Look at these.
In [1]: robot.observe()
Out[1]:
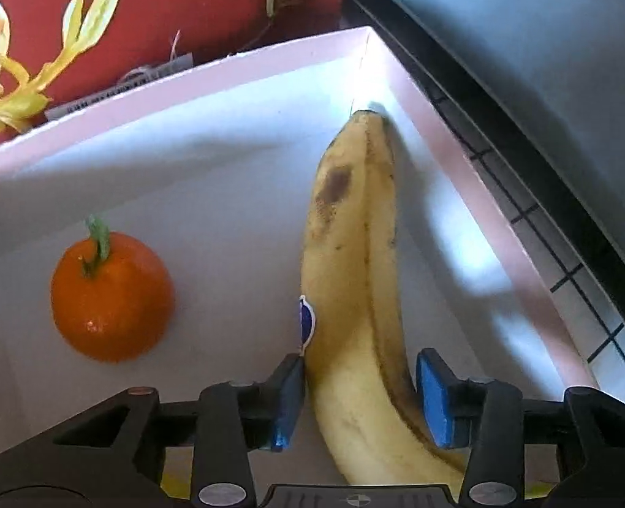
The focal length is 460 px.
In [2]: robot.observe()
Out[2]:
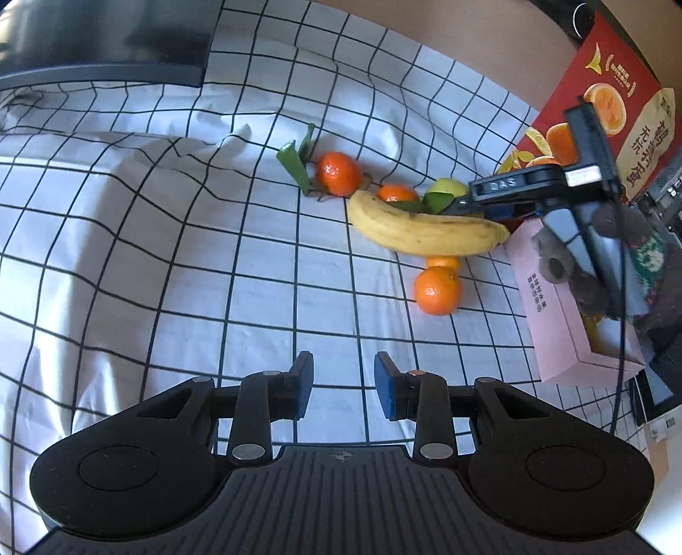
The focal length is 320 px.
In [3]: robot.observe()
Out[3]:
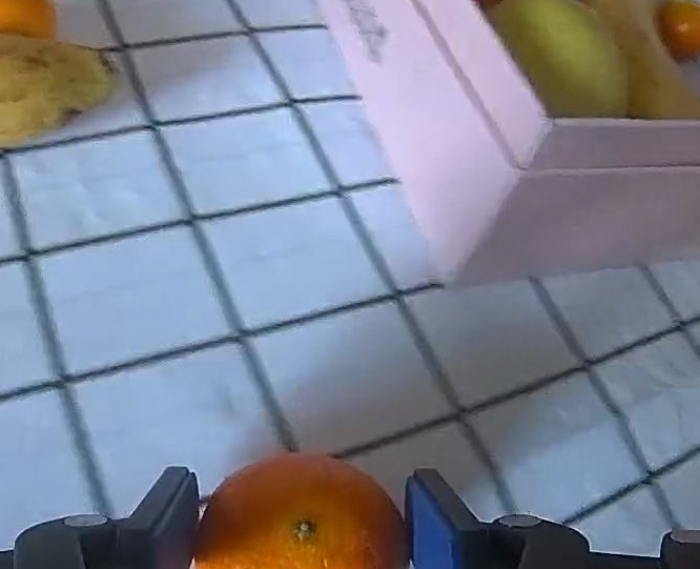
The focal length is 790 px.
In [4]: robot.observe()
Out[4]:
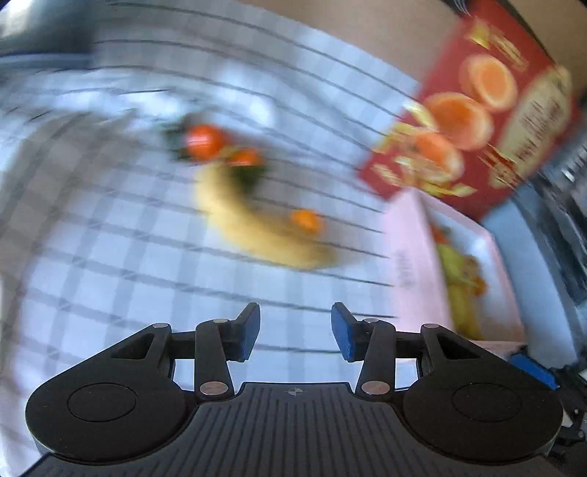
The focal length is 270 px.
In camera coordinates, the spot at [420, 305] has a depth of 24.2 cm.
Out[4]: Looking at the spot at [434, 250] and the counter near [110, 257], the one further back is the spot at [434, 250].
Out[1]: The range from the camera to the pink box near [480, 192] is 14.1 cm.
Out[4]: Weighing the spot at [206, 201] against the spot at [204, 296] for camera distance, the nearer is the spot at [204, 296].
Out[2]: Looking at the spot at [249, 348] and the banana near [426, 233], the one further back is the banana near [426, 233].
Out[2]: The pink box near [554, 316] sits 28.0 cm from the camera.
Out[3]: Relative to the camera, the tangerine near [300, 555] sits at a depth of 12.9 cm.
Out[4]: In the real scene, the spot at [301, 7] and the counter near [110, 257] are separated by 35.5 cm, point to point.
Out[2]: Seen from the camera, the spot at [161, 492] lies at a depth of 4.3 cm.
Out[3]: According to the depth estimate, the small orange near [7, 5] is 21.0 cm from the camera.
